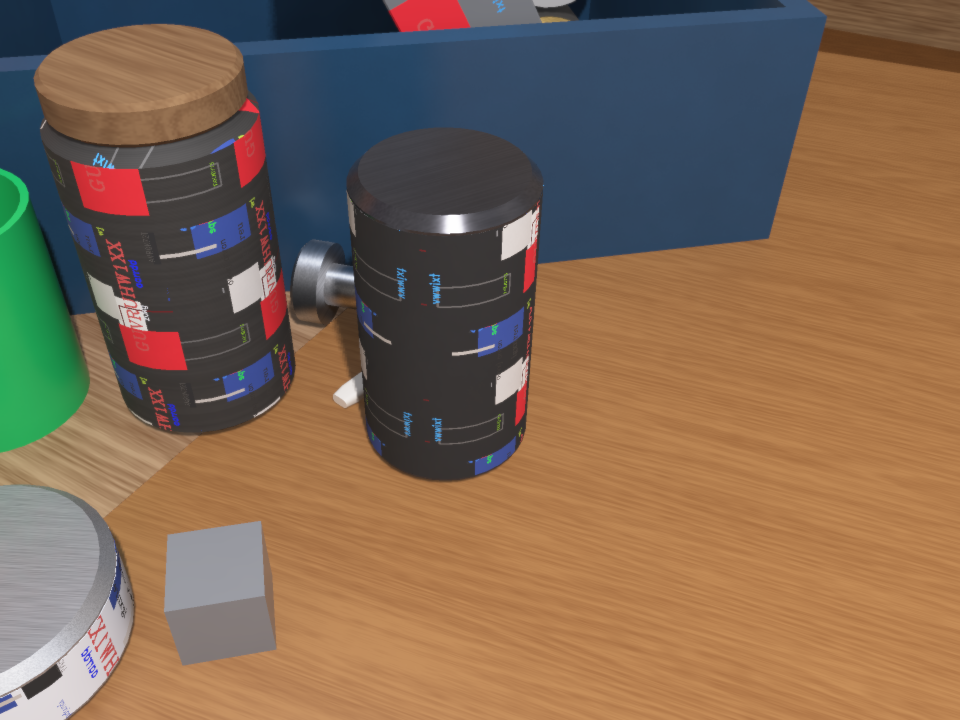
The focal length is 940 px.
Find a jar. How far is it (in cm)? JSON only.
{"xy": [171, 220], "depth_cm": 31.7}
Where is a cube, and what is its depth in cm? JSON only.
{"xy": [219, 593], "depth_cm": 29.5}
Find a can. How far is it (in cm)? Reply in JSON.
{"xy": [445, 297], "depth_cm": 30.8}
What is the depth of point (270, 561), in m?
0.341
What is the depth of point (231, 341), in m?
0.358
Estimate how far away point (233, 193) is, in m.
0.326
